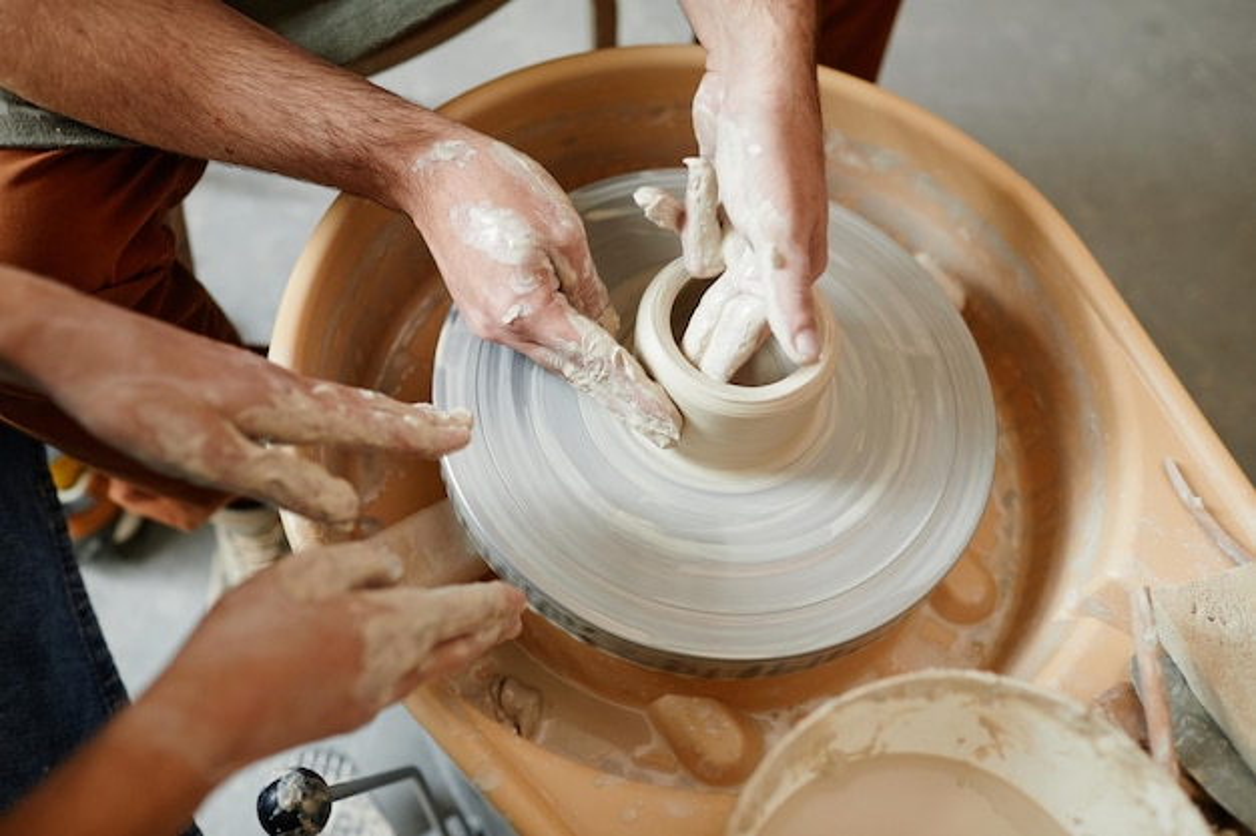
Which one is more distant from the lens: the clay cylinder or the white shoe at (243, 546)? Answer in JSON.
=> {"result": "white shoe"}
